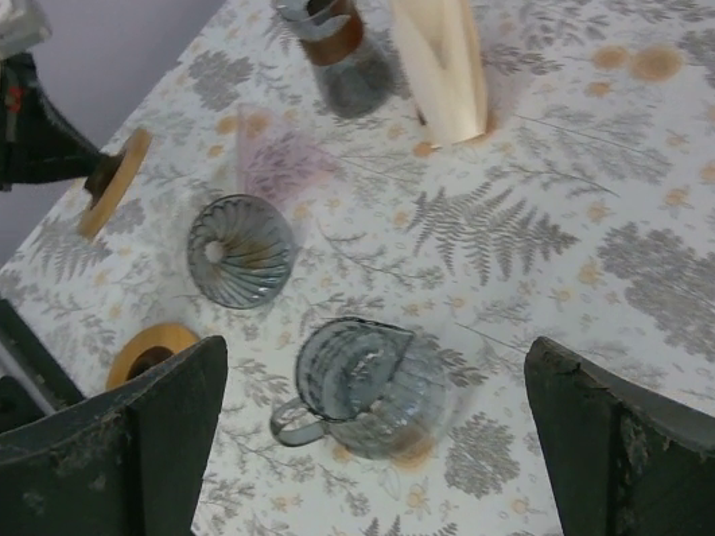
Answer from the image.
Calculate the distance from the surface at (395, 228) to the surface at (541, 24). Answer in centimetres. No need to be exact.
My estimate is 27cm.
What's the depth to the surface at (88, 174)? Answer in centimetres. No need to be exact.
Its depth is about 51cm.
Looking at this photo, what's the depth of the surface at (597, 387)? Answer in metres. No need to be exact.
Estimated at 0.10m.
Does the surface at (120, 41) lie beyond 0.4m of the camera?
Yes
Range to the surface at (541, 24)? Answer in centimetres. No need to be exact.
It's 55cm away.
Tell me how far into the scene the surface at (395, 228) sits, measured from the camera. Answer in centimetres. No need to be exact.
Somewhere near 52cm.
